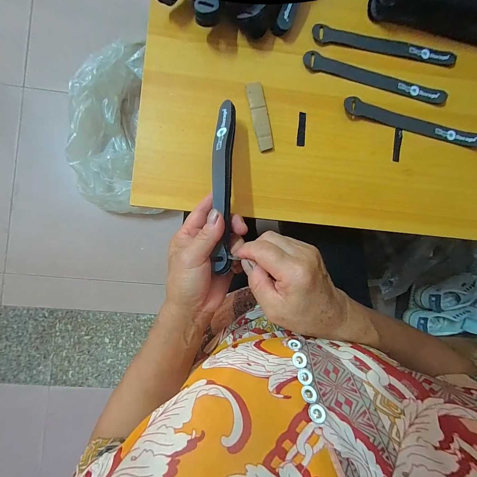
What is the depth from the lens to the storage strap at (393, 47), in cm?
31.6
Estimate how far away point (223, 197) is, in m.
0.249
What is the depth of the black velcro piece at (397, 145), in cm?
31.7
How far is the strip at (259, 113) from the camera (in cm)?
30.4
